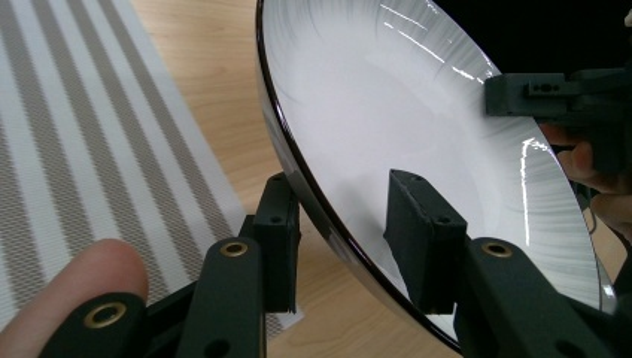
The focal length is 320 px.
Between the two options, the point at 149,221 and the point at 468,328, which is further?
the point at 149,221

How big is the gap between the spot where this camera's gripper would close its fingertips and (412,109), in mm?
89

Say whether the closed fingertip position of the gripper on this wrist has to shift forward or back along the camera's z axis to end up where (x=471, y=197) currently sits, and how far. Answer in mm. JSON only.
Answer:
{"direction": "forward", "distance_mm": 58}

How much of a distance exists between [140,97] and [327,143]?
176 mm

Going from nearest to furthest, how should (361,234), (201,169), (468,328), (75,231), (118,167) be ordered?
(468,328)
(361,234)
(75,231)
(118,167)
(201,169)

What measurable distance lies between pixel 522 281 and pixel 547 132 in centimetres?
20.0

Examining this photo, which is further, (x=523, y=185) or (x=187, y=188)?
(x=187, y=188)

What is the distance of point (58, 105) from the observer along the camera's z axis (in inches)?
7.86

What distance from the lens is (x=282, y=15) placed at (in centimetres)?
12.3

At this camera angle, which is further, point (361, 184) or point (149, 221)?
point (149, 221)

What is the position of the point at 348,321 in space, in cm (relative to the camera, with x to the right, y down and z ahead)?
(2.0, 8.8, 20.1)

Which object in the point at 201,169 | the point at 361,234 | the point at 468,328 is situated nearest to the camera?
the point at 468,328

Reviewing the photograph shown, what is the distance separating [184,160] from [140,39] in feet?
0.423

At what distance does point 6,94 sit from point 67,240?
104 mm

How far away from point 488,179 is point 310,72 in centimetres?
11.6

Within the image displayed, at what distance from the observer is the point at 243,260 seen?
6.3 cm

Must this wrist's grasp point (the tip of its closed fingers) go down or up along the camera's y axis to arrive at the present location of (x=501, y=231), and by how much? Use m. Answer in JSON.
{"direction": "down", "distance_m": 0.020}

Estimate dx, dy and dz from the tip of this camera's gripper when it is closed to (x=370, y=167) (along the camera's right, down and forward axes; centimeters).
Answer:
(1.3, -1.2, 2.1)

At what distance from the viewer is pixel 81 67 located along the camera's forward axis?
0.735 feet

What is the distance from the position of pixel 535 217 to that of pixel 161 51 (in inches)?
11.56

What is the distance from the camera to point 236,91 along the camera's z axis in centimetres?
28.1

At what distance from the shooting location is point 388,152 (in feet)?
0.495

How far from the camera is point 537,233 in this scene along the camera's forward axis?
165 mm

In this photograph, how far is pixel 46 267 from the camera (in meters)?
0.150

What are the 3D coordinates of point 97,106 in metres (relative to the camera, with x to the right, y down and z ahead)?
(-0.144, -0.048, 0.211)

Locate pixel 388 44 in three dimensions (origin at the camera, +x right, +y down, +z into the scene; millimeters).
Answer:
(41, -76, 182)

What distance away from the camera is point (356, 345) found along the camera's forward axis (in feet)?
0.637
